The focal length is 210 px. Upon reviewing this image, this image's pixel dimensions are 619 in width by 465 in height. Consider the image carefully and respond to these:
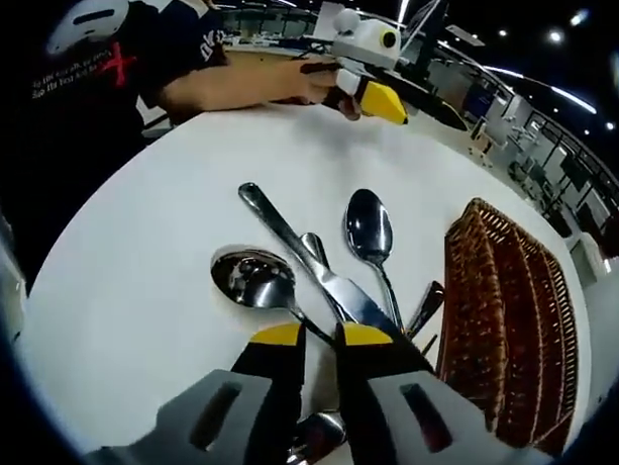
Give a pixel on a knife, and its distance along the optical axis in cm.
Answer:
(308,257), 15.5 cm

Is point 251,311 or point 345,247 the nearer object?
point 251,311

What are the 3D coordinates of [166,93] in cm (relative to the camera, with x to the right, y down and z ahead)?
(-27.2, -25.4, 26.6)

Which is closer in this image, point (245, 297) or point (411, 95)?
point (245, 297)

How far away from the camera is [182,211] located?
16.5 cm

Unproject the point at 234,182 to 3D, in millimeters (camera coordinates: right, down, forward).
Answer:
(-74, -49, 198)

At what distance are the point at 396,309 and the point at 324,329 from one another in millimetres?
56

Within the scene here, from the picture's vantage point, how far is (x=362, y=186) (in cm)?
23.0

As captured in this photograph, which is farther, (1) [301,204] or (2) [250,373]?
(1) [301,204]

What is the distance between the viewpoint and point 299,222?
0.181m

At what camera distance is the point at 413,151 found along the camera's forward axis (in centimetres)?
33.1

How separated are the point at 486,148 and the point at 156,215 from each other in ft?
15.271

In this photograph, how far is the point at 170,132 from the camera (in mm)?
240

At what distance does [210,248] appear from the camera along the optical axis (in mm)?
150

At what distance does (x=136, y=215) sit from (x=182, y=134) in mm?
152

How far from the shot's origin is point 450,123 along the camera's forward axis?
20.2cm

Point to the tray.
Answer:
(508, 315)

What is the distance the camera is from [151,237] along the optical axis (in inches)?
5.64

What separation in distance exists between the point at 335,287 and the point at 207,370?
10.2 centimetres
